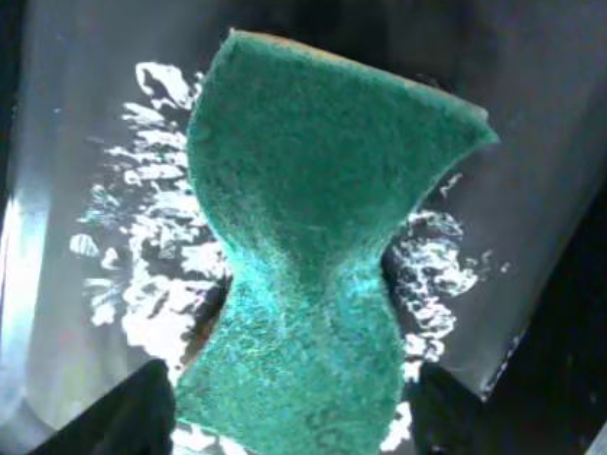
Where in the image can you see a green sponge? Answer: (x=318, y=188)
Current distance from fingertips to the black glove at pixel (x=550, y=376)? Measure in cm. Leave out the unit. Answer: black glove not visible
